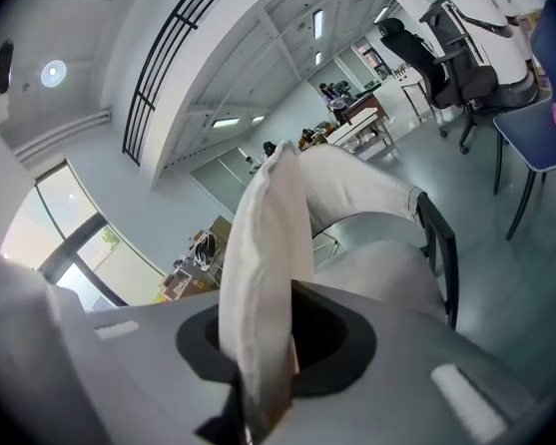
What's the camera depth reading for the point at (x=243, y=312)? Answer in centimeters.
About 7.3 cm.

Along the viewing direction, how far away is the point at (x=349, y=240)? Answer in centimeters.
About 112.4 cm.

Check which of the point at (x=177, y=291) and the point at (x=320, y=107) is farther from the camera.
The point at (x=320, y=107).

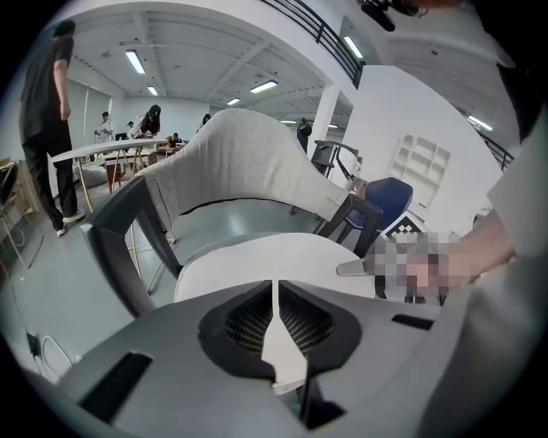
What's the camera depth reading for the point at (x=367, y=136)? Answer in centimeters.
About 218.2 cm.

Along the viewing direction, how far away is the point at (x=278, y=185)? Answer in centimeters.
About 41.5 cm.

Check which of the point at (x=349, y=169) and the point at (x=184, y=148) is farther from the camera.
The point at (x=349, y=169).

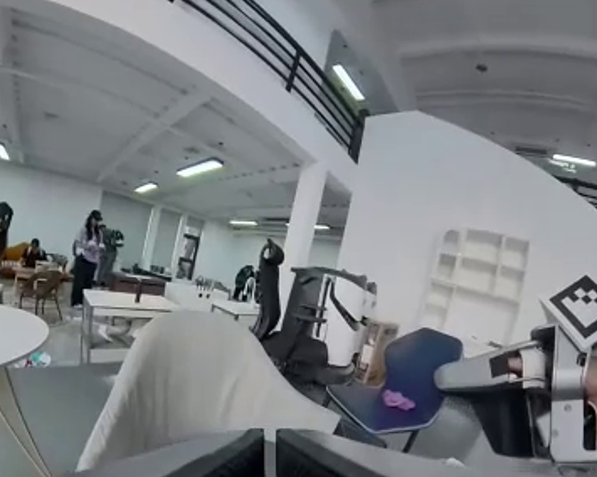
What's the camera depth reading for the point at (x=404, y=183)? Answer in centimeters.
About 340.3 cm.

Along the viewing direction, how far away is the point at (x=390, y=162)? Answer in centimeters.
About 360.3 cm.

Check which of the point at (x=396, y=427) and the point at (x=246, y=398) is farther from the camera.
The point at (x=396, y=427).

